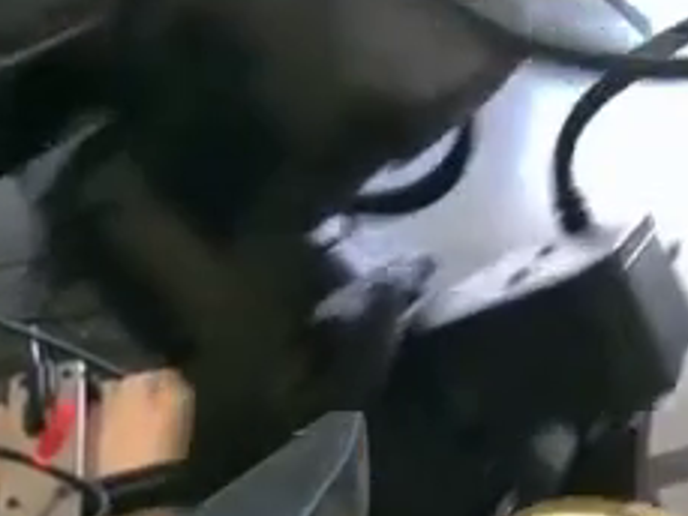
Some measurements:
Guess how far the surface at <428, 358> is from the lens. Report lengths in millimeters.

214

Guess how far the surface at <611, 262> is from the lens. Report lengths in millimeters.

193

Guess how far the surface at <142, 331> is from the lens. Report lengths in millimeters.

231

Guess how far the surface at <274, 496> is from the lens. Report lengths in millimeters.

83

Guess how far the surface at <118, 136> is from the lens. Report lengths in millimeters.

217

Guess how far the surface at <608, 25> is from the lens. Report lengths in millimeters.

3096

